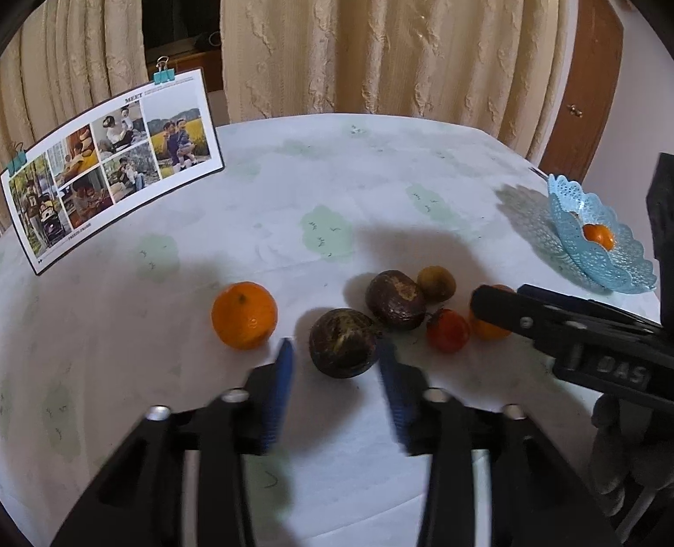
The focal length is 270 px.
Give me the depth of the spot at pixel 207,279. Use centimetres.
19
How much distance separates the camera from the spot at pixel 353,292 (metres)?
0.19
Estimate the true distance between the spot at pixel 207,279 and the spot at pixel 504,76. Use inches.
40
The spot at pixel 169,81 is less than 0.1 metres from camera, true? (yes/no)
No
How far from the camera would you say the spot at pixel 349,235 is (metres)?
0.23
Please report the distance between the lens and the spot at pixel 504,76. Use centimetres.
58
